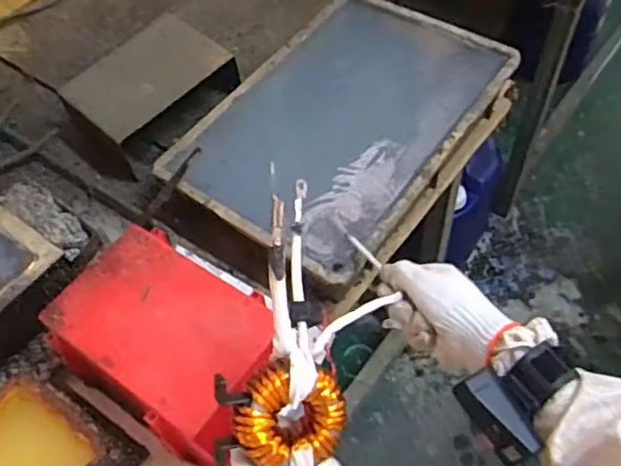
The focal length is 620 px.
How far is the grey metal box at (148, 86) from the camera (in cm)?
88.3
